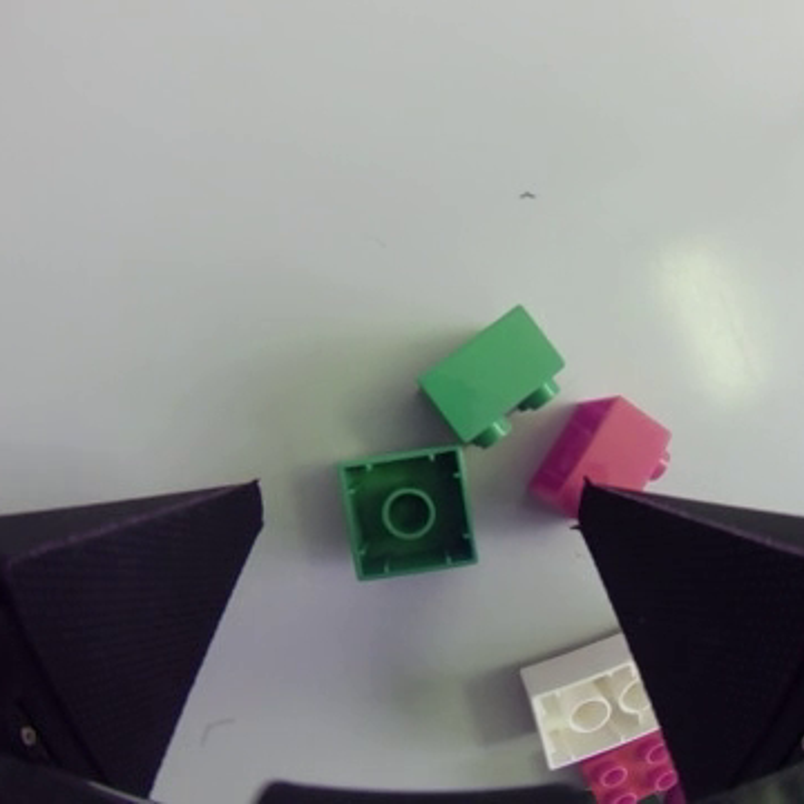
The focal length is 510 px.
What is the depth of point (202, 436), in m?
0.148
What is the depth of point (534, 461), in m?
0.146
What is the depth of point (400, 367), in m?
0.150
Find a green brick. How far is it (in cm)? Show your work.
Position in the image: (403, 487)
Edges: (399, 455), (417, 572)
Size in pixels = √((417 - 399)² + (572 - 455)²) = 118 px
True size ≈ 3.1 cm
Depth = focal length · true size / size in pixels = 510 · 3.1 / 118 = 13.4 cm
